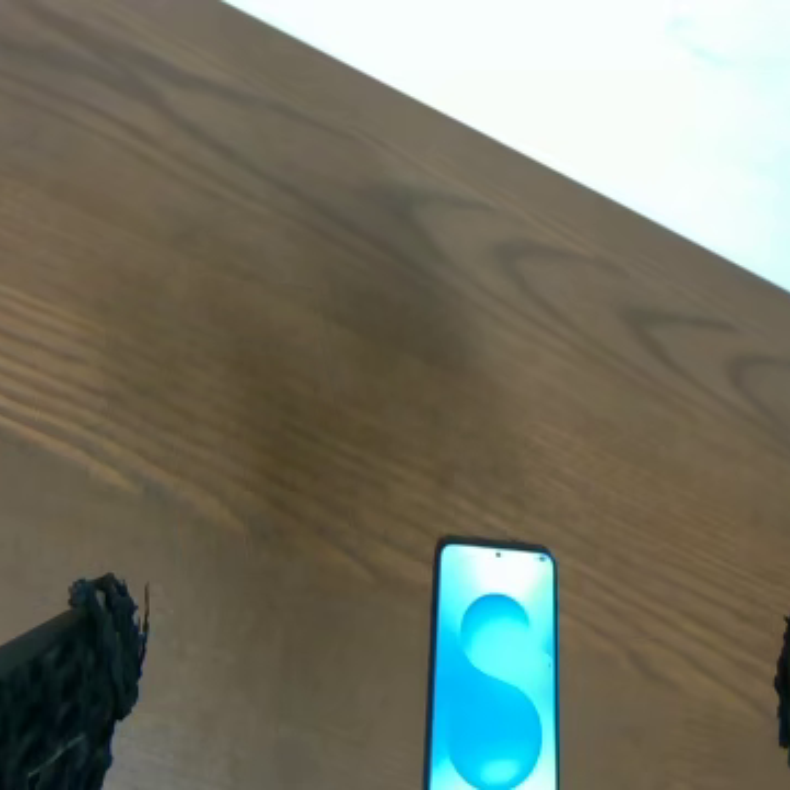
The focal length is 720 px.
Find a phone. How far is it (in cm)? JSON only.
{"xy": [490, 709], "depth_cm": 38.9}
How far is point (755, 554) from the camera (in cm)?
50.0
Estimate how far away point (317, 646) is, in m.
0.378
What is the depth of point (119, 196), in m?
0.434
